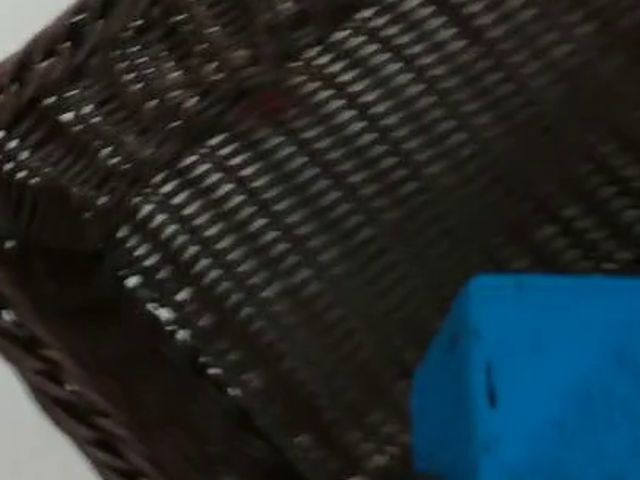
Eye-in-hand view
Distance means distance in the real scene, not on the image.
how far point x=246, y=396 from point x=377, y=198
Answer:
I get 8.9 cm.
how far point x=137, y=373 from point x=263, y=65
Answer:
I get 12.2 cm.
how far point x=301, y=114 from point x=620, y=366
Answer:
I get 28.2 cm.
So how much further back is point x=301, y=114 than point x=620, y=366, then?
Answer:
27.3 cm more distance.
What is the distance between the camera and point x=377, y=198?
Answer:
Roughly 36.5 cm from the viewpoint.
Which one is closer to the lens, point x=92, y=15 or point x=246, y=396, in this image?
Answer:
The closer one is point x=92, y=15.
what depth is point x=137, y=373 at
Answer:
I'd say 30.0 cm.
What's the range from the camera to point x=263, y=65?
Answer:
34.9 cm.
